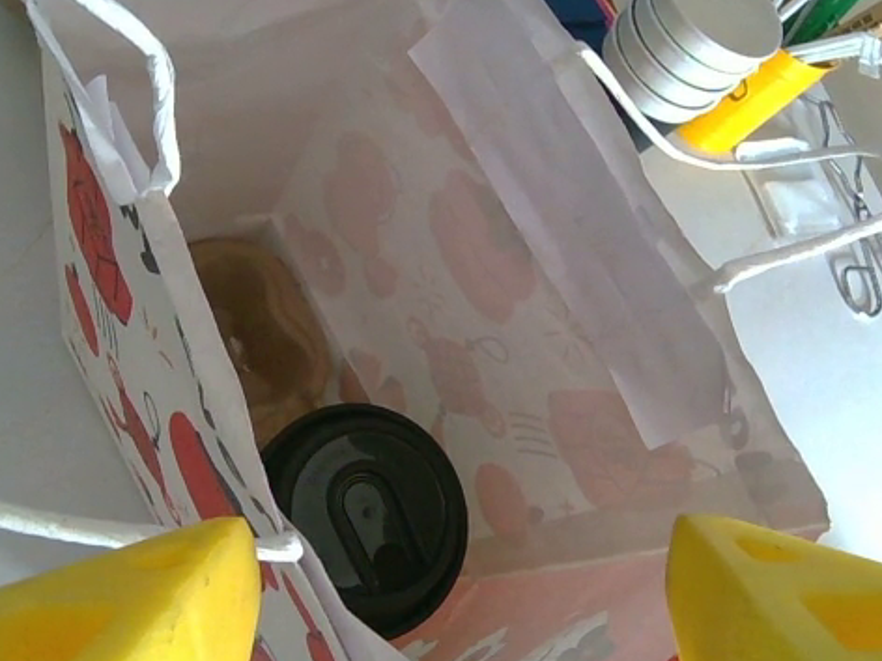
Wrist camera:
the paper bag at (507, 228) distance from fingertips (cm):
16.7
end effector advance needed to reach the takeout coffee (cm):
14.6
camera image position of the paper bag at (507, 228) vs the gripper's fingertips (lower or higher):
higher
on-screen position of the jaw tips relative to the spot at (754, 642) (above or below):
above
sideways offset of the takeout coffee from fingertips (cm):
left 3.6
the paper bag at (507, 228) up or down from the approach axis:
down
